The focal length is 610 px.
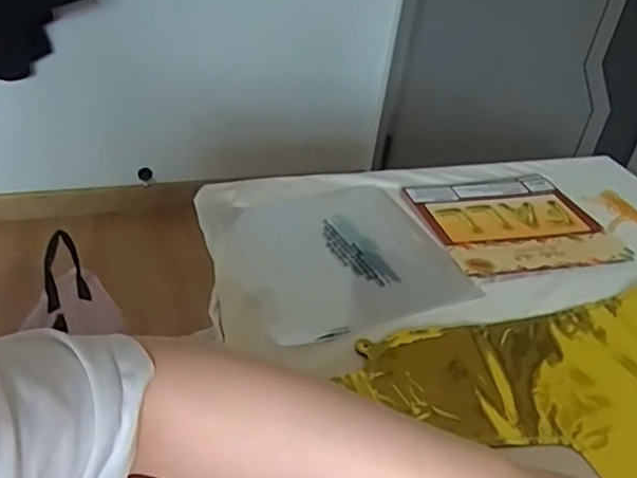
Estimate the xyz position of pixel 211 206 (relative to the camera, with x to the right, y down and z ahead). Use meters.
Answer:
(-0.118, -0.036, 0.674)

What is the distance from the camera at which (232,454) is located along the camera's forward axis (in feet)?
1.166

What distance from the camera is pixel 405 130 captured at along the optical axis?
6.376ft

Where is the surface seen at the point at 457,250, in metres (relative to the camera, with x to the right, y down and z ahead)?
(0.141, 0.011, 0.634)

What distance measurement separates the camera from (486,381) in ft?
1.601

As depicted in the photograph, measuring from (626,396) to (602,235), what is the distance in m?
0.245

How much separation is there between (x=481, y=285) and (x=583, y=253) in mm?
139

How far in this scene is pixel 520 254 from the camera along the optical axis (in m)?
0.643

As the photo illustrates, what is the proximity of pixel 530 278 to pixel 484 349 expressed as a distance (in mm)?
138

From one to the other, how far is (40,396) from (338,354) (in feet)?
0.851

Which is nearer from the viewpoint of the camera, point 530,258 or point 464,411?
point 464,411

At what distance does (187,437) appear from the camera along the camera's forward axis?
0.350 meters

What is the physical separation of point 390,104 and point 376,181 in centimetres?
135.0

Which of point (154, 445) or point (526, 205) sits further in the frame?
point (526, 205)

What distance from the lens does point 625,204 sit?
2.521 ft

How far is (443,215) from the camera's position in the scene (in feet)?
2.245

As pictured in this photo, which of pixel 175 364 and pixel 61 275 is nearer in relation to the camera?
pixel 175 364

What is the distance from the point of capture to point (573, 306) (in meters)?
0.598

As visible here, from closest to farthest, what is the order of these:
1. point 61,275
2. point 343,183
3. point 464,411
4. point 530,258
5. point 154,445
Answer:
1. point 154,445
2. point 464,411
3. point 530,258
4. point 343,183
5. point 61,275

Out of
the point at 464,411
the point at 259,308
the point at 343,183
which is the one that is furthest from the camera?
the point at 343,183

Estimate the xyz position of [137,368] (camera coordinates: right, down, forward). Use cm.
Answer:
(-10.2, 7.3, 34.0)

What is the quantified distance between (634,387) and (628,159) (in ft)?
2.277

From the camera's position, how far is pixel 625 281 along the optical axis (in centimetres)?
63.0
